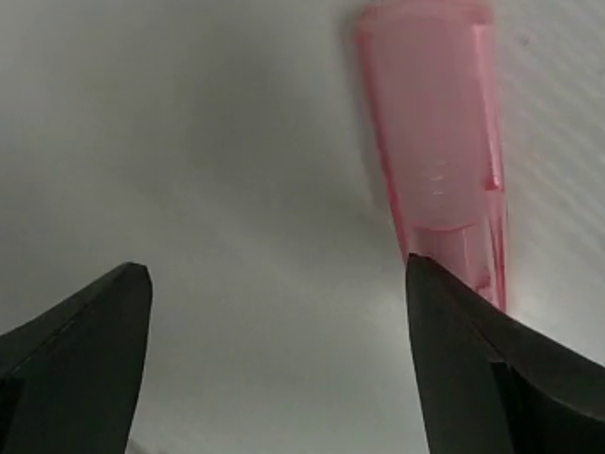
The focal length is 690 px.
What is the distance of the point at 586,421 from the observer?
0.203 feet

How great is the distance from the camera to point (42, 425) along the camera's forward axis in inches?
3.52

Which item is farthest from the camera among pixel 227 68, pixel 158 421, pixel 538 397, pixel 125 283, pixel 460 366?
pixel 158 421

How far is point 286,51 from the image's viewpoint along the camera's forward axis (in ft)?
0.48

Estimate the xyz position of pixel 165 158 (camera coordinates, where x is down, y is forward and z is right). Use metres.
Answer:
(-0.016, 0.163, -0.033)

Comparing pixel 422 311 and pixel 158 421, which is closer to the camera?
pixel 422 311

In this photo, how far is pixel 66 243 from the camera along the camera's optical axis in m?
0.18

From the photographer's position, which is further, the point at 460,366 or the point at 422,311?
the point at 422,311

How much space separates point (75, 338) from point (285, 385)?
0.289 ft

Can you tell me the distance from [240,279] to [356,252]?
0.03 m

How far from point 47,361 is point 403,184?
0.285 ft

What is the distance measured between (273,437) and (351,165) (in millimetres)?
81

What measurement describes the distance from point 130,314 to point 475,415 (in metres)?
0.07

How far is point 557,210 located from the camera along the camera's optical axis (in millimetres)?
149

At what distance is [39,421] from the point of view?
88 millimetres

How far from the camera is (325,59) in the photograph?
147 millimetres

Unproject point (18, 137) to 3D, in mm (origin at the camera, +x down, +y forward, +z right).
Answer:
(-22, 170, -71)

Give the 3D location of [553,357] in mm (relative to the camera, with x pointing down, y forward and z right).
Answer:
(17, 90, 33)

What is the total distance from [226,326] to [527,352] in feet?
0.33

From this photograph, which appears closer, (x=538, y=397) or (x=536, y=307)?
(x=538, y=397)

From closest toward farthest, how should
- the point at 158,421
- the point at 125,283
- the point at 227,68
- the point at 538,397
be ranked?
the point at 538,397, the point at 125,283, the point at 227,68, the point at 158,421

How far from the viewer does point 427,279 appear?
129 millimetres

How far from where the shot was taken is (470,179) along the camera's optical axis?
14.8 centimetres
